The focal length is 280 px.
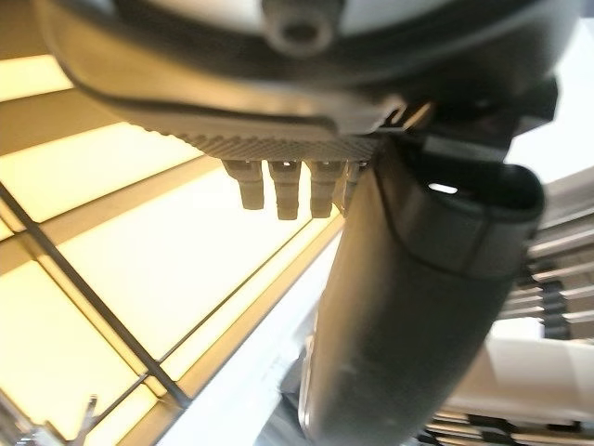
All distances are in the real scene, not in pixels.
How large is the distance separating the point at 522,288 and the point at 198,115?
328 mm

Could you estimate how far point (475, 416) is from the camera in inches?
6.10

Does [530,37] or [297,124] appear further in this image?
[297,124]

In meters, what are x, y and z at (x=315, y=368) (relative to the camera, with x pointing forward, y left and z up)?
(0.091, -0.003, -0.043)

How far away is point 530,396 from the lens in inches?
5.19

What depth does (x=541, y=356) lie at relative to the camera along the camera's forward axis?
0.440ft

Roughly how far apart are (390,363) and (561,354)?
119 millimetres

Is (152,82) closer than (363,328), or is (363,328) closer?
(152,82)

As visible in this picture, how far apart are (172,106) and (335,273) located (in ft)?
0.177

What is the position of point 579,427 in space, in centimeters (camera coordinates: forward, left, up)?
(14.1, -14.1, -9.8)

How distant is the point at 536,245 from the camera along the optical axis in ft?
0.921

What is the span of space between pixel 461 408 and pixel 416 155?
0.502 ft

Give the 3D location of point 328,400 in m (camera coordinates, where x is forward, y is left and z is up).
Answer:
(0.091, -0.007, -0.053)

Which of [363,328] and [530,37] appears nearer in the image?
[530,37]

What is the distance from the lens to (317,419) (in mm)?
99

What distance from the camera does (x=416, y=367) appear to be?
0.228ft

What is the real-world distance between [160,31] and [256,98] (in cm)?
1.7

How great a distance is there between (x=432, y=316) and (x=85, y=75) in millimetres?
81

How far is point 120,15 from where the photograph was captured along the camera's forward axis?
0.131 ft

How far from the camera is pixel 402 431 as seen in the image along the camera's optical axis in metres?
0.087

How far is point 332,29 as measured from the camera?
0.133ft
